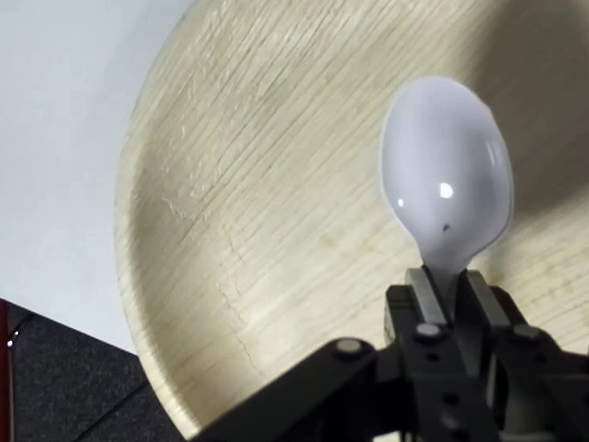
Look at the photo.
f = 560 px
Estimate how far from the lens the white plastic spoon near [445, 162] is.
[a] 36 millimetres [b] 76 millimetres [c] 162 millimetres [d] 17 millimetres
c
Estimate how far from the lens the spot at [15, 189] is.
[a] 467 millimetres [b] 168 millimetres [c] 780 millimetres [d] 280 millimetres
d
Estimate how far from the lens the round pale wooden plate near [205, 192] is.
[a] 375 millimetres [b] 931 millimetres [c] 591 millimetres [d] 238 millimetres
d
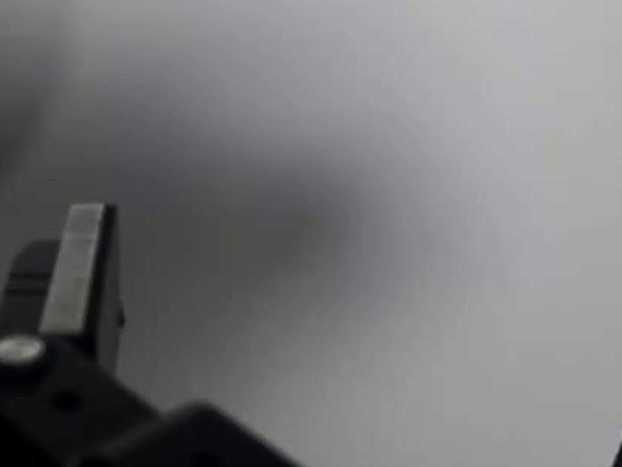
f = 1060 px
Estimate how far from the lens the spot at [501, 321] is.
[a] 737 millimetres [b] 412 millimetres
b
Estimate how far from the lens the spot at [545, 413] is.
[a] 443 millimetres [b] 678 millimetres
a
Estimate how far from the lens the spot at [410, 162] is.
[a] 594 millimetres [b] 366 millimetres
b
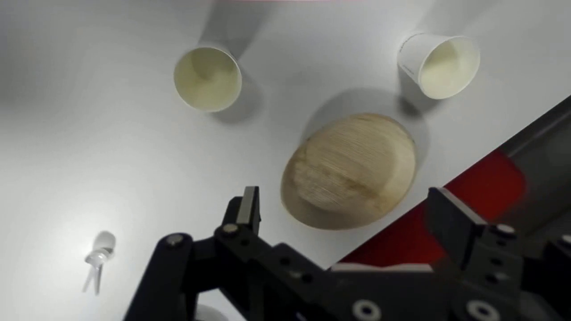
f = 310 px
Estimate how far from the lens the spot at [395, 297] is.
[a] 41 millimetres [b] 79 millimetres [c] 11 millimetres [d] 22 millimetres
b
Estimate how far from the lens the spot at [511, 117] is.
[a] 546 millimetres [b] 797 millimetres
a
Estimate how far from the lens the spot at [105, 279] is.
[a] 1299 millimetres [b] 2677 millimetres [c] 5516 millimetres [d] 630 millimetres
d
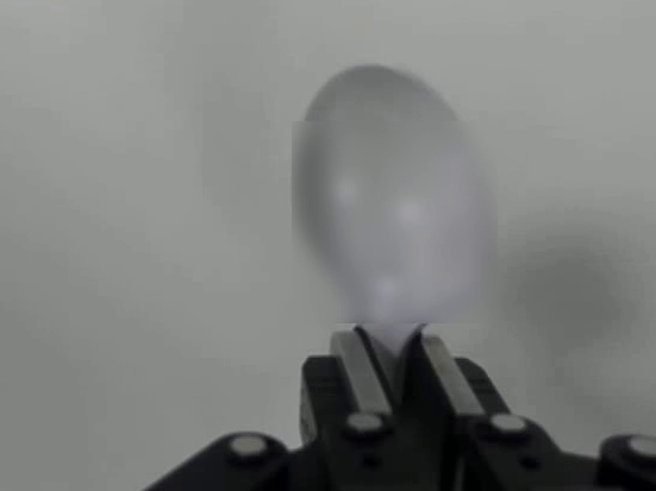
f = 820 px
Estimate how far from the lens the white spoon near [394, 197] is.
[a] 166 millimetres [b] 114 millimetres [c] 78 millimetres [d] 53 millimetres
a
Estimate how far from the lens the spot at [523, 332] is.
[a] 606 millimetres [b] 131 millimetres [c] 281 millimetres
c
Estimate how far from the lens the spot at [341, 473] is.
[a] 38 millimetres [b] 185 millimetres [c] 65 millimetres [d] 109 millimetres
d
